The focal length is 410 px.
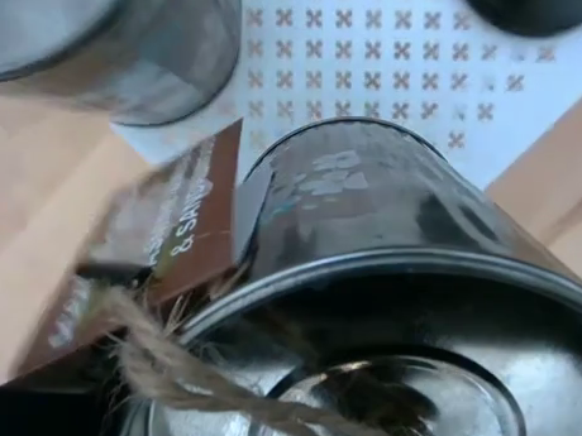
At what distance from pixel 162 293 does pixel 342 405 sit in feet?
0.117

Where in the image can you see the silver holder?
(413, 281)

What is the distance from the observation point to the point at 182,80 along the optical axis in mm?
122

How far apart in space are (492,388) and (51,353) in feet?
0.246

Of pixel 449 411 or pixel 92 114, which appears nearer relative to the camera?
pixel 449 411

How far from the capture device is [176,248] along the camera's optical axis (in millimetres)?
69

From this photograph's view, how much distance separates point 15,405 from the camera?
46 mm

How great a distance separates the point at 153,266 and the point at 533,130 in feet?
0.512

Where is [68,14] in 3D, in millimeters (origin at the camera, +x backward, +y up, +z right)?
(-73, 35, -38)

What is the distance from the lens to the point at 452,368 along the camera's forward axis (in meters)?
0.070

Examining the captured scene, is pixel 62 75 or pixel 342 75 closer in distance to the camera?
pixel 62 75

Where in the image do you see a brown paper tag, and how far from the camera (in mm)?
[166,243], 72 mm

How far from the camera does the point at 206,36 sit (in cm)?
11.5

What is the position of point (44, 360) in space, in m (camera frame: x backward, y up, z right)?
(-0.065, -0.022, -0.038)

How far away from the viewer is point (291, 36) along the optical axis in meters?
0.157

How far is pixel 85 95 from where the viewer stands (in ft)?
0.325

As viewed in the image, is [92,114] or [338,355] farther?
[92,114]

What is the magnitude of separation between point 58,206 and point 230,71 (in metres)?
0.214

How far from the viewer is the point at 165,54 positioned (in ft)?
0.326
